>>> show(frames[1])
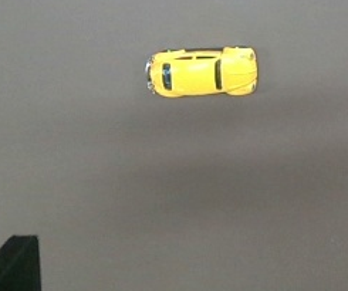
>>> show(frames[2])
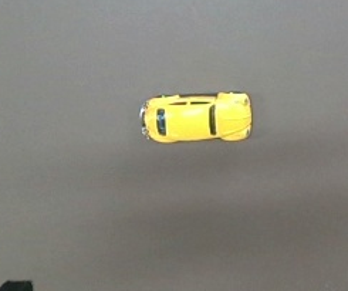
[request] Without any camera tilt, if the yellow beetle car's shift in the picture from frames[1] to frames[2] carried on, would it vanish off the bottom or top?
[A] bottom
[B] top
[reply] A
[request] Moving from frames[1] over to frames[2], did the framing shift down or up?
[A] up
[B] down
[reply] A
